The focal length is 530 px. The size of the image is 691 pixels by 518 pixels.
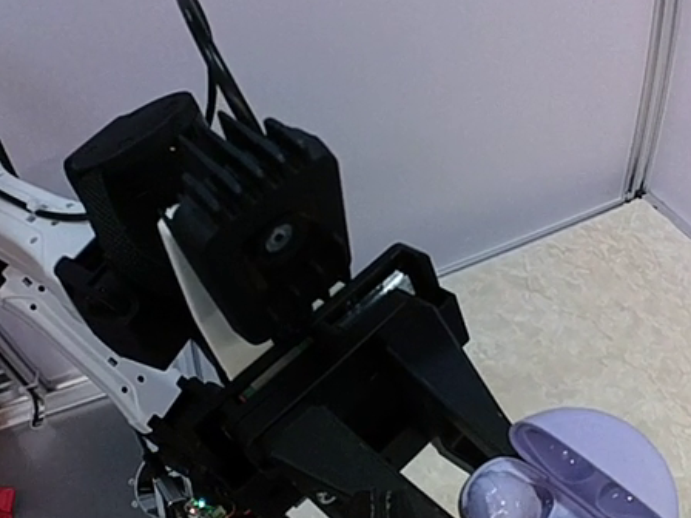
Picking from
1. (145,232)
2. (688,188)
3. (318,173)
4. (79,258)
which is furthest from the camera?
(688,188)

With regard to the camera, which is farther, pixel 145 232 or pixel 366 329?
pixel 145 232

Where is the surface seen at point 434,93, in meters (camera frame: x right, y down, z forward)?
(0.105, -0.197, 0.598)

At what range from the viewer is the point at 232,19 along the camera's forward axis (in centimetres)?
46.9

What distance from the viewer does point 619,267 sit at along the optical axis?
685 mm

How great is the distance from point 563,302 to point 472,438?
1.913 ft

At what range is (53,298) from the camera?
39.7cm

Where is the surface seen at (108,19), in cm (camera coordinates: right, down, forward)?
(-22.6, -22.3, 42.8)

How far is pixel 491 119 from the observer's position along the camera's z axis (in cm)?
65.0

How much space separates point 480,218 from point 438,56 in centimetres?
27.0

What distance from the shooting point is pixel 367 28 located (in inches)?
20.52

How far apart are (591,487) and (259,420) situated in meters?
0.091

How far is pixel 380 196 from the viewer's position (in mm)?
667

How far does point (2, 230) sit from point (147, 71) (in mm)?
243

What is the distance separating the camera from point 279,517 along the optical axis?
0.175 meters

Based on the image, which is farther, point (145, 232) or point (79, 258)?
point (79, 258)

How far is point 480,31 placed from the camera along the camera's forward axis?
564 millimetres

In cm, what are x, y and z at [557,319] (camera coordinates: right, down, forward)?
(27.4, 8.0, 64.1)

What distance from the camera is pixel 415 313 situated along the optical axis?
158 mm

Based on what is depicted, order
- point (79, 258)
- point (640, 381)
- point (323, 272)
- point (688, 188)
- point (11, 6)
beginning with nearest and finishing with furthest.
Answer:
point (323, 272)
point (79, 258)
point (11, 6)
point (640, 381)
point (688, 188)

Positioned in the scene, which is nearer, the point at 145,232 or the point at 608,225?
the point at 145,232

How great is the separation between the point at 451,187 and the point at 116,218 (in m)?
0.565

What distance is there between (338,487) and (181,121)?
0.140 meters
